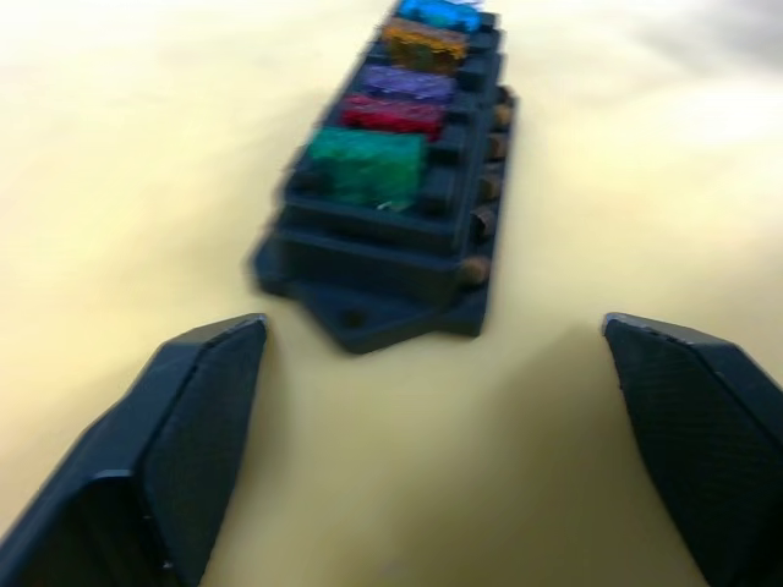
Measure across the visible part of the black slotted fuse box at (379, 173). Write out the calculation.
Physical span ~ 4.9 cm
Edge pixels: (294, 160), (502, 192)
Span in the image = sqrt((502 - 294)**2 + (192 - 160)**2) = 210 px
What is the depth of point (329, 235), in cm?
9.9
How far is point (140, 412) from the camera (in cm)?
6.0
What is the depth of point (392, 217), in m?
0.102
